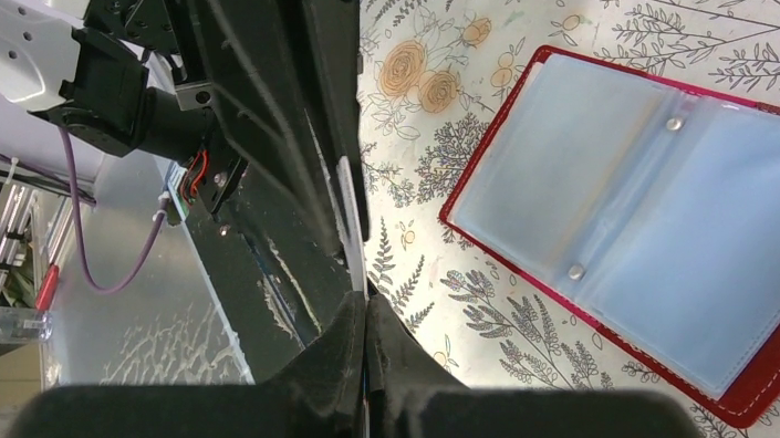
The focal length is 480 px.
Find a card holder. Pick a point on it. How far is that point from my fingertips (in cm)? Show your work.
Where the fingertips would meet: pixel (368, 300), depth ≈ 14.9 cm
Card holder: pixel (644, 191), depth ≈ 19.3 cm
Ahead = object depth - fingertip depth = 19.3 - 14.9 = 4.4 cm
Right of the fingertips ≈ 11.2 cm
Down from the fingertips ≈ -3.8 cm
Straight-line distance = sqrt(ahead^2 + right^2 + down^2) = sqrt(4.4^2 + 11.2^2 + (-3.8)^2) = 12.6 cm
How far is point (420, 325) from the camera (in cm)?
26.6
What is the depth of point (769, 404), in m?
0.157
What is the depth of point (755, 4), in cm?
18.5
